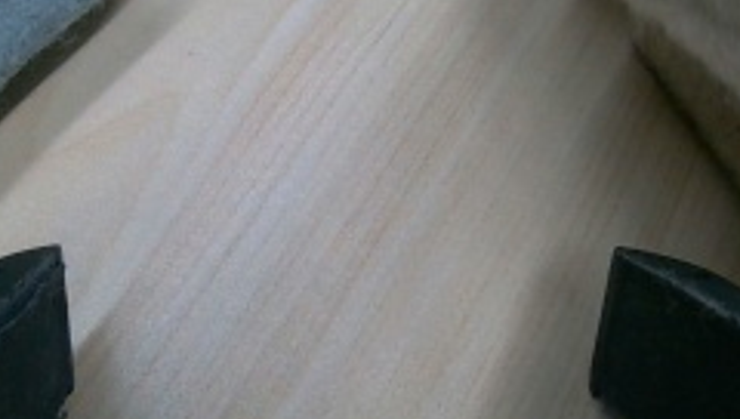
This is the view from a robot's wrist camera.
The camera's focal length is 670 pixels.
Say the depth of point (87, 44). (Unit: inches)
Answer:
It's 5.2 in away.
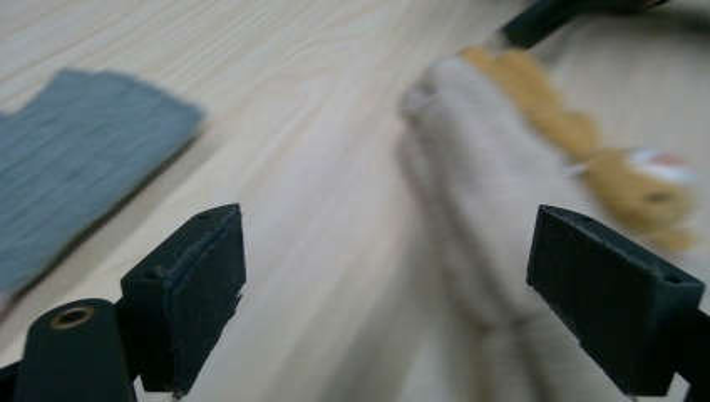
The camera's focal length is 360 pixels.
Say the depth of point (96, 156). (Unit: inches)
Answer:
It's 6.2 in away.
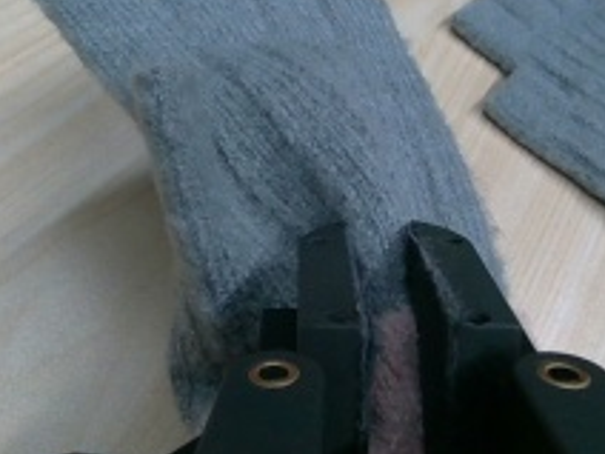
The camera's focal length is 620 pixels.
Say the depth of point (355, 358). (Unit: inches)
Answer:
It's 3.0 in away.
